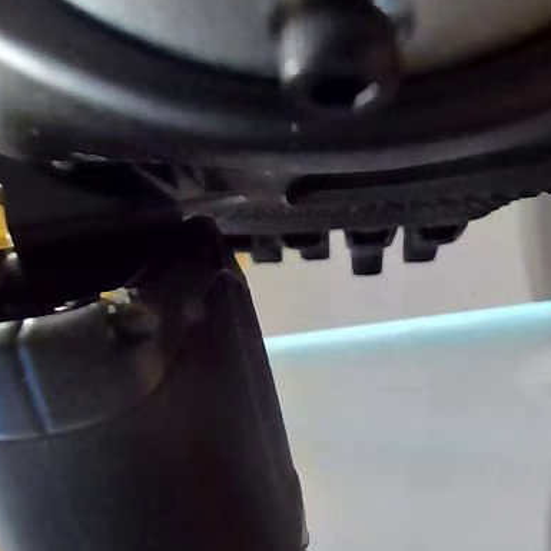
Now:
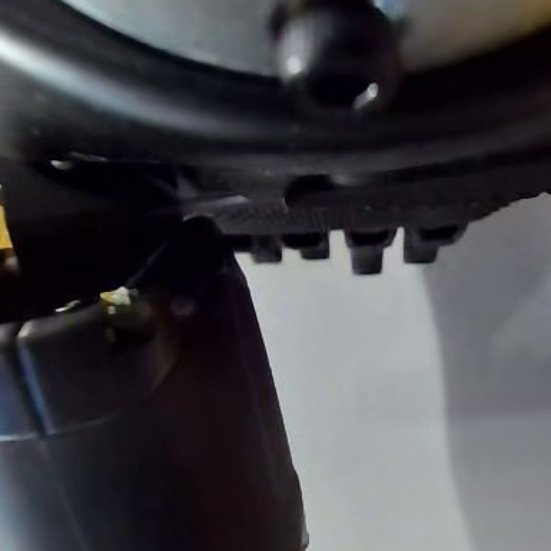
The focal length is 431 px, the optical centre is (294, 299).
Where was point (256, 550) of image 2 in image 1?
on the gripper
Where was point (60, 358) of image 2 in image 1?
on the gripper
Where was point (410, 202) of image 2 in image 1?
on the gripper
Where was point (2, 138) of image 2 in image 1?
on the gripper
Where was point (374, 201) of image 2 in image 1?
on the gripper
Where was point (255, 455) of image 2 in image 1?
on the gripper
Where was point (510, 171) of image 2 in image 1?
on the gripper
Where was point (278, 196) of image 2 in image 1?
on the gripper
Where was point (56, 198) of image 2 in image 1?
on the gripper
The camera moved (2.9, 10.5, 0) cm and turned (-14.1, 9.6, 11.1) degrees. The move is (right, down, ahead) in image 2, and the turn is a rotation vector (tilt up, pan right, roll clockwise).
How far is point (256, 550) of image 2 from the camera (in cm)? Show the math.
Match in image 1: it moves with the camera, so can't triangulate
Depth by eye ~ 7.5 cm
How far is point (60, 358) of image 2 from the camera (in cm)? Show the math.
Match in image 1: it moves with the camera, so can't triangulate
Depth by eye ~ 5.0 cm
